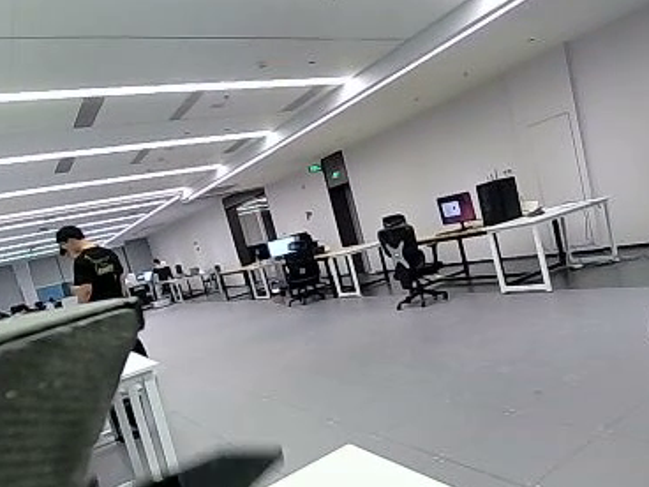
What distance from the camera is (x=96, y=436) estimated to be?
8.8cm

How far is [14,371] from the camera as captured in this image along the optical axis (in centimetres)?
7.0

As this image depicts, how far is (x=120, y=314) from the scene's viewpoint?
9.4 cm

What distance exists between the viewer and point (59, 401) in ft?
0.258

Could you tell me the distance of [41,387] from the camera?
7.5cm

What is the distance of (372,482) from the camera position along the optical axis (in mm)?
727

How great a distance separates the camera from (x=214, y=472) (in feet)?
0.752

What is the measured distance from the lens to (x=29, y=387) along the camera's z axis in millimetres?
73
